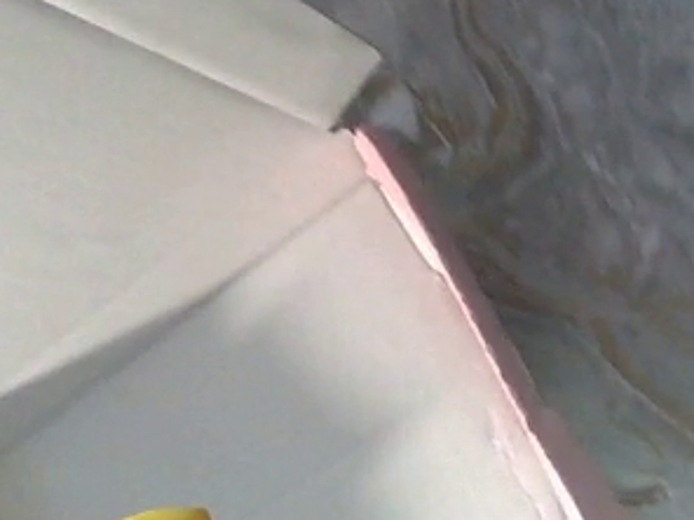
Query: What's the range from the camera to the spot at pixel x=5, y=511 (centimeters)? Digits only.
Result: 36.2
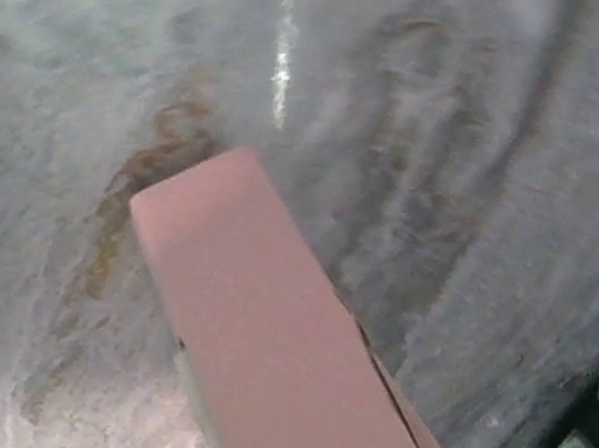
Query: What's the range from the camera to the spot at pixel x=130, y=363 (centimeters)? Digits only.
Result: 21.7
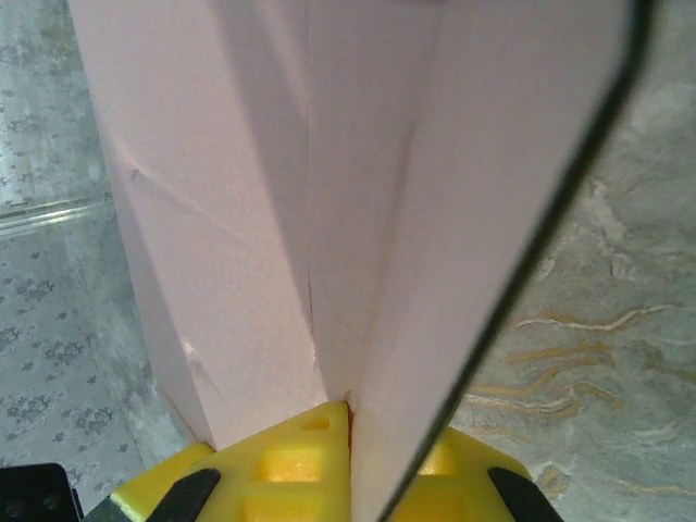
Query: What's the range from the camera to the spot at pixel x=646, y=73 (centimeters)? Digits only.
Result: 6.1
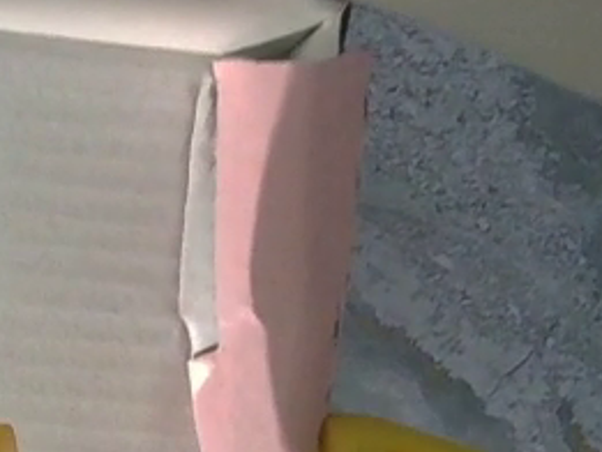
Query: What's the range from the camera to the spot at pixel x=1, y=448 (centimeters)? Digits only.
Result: 8.5
